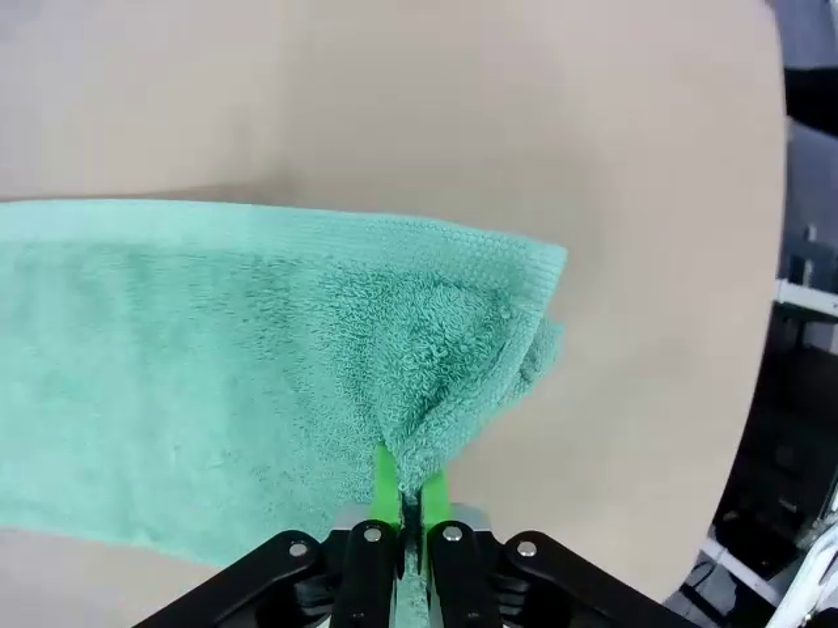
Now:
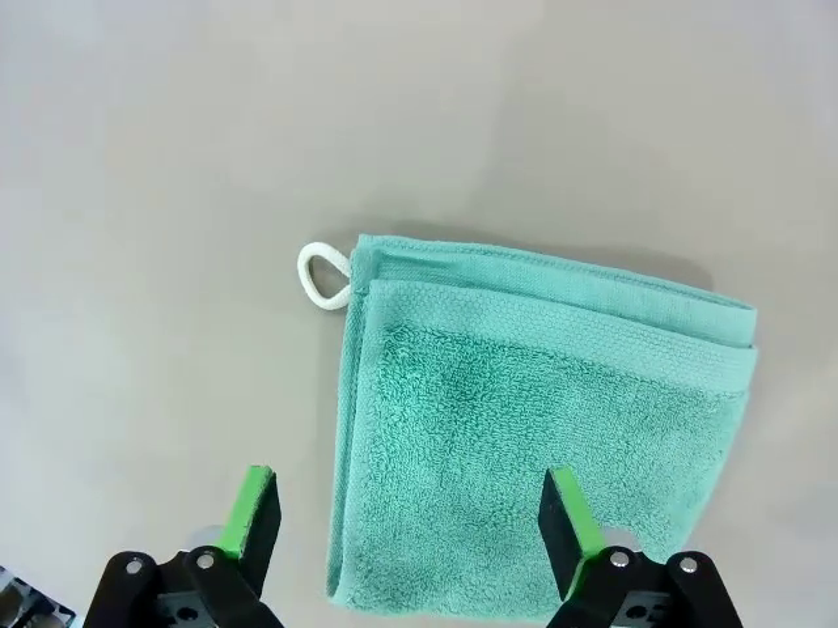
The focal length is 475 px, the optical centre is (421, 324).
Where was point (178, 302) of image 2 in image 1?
out of view
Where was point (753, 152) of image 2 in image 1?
[151, 68]
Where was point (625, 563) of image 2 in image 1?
on the gripper
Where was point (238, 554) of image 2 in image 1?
on the gripper
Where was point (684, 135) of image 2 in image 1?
[82, 78]
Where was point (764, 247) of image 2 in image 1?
[170, 152]
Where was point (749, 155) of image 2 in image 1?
[146, 72]
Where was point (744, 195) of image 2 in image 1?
[141, 110]
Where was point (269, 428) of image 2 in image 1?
out of view
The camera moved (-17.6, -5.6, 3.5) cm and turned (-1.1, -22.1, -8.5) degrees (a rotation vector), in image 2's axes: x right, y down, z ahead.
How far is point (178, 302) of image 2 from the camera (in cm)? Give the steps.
Match in image 1: out of view, so can't triangulate
Estimated depth ≈ 21.1 cm
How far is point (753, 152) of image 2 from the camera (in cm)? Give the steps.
Match in image 1: (151, 68)
Lens distortion: too large to triangulate
Estimated depth ≈ 16.0 cm
